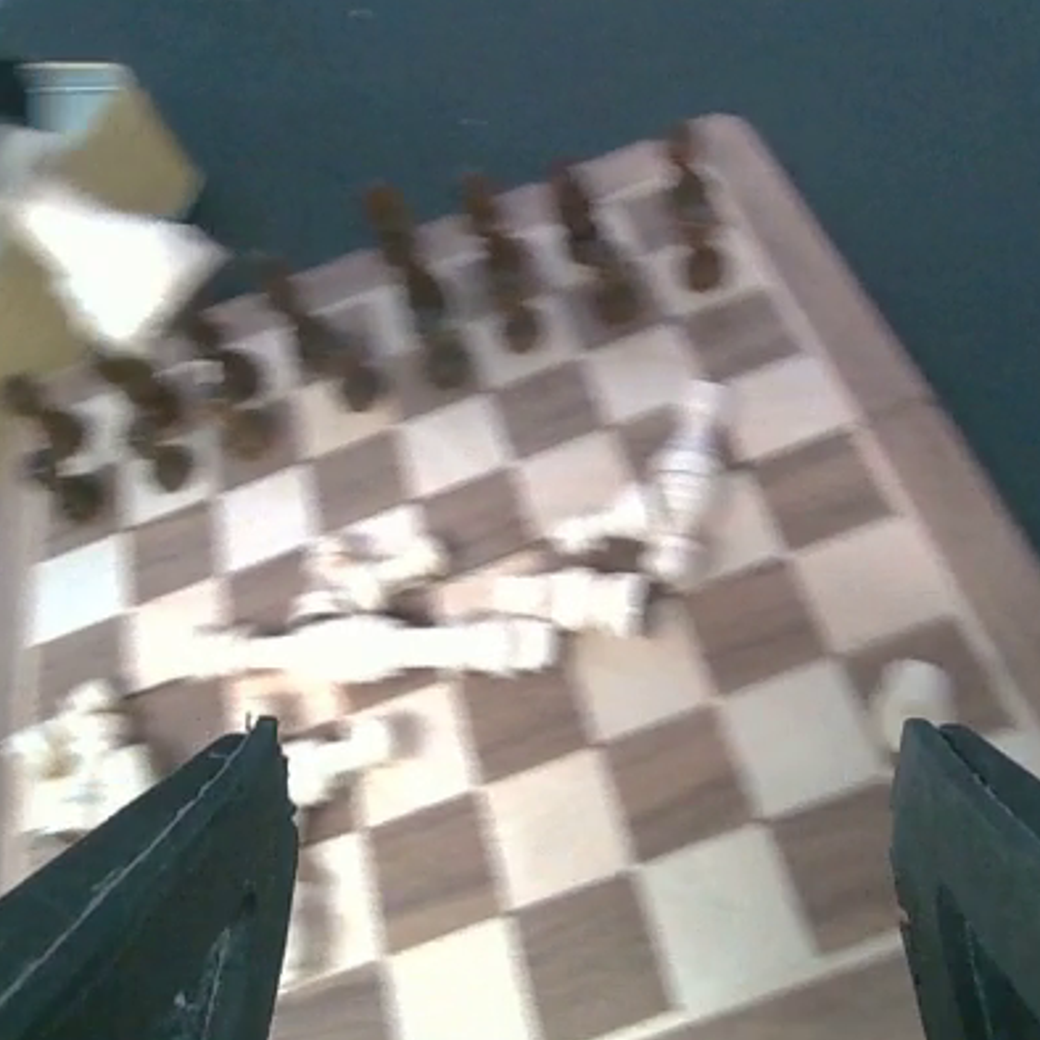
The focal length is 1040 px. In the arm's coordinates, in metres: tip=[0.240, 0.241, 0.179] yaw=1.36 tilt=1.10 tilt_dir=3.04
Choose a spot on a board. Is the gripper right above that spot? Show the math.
Board: at (621, 853)
Where the gripper would land: (742, 1005)
Gap right in the picture ≈ -0.024 m
Gap up in the picture ≈ 0.032 m
Picture right, in the arm's axes = (cos(yaw), sin(yaw)) = (cos(1.36), sin(1.36)) = (0.209, 0.978)
Picture up, in the arm's axes = (-sin(yaw), cos(yaw)) = (-0.978, 0.209)
Move = gap right * picture right + gap up * picture up = -0.024 * (0.209, 0.978) + 0.032 * (-0.978, 0.209) = (-0.036, -0.017) m
Goal = tip + move = (0.240, 0.241) + (-0.036, -0.017) = (0.204, 0.224) m
Distance to move = sqrt((-0.036)^2 + (-0.017)^2) = 0.040 m
Lined up (within 0.02 m)? 0.040 >= 0.02, so no
